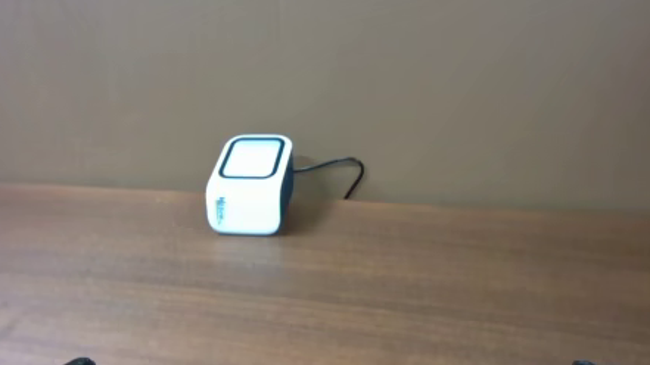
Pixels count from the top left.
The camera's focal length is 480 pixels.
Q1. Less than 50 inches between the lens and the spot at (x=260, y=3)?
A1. Yes

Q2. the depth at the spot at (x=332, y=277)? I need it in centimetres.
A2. The depth is 47.9 centimetres.

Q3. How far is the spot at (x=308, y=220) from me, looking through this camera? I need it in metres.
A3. Estimated at 0.601 metres.

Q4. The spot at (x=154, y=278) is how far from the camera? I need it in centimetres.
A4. About 49.0 centimetres from the camera.

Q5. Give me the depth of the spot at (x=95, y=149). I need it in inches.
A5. Estimated at 29.0 inches.

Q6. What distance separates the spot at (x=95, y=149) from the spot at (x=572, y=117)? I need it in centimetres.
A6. approx 67.0 centimetres

